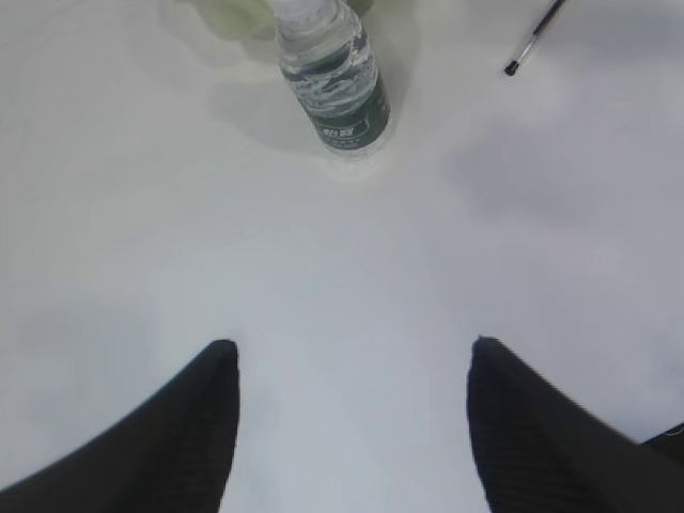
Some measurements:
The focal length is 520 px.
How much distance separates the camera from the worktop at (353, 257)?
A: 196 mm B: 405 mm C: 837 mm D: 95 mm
B
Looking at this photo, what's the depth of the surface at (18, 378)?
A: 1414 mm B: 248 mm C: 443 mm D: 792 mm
C
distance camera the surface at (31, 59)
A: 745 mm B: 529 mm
B
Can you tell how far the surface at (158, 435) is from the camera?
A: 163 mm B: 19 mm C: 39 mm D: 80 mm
D
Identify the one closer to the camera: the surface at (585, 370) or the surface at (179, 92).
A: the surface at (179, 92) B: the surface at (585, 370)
B
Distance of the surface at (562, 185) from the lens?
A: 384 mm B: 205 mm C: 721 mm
A
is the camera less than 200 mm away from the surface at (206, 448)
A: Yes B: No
A
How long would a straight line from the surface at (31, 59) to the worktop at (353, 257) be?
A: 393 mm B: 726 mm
A
